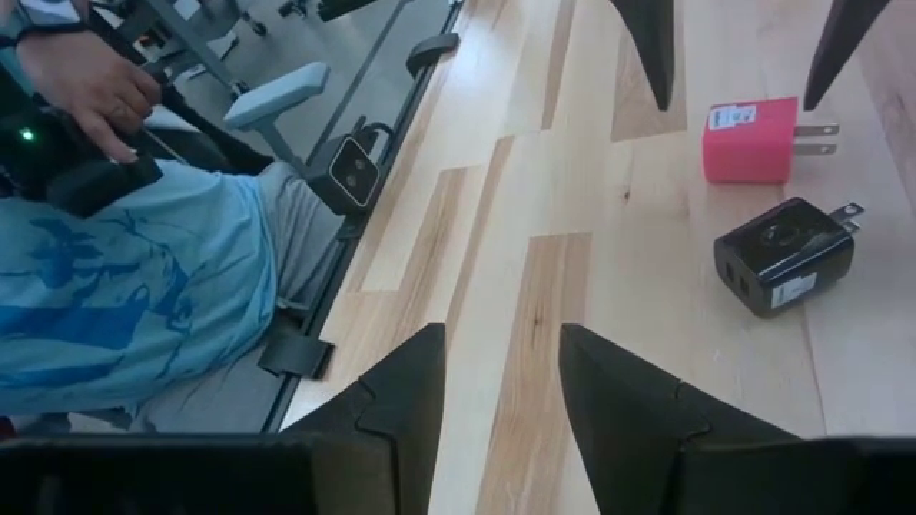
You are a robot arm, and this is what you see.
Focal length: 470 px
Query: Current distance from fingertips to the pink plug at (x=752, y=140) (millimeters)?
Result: 191 mm
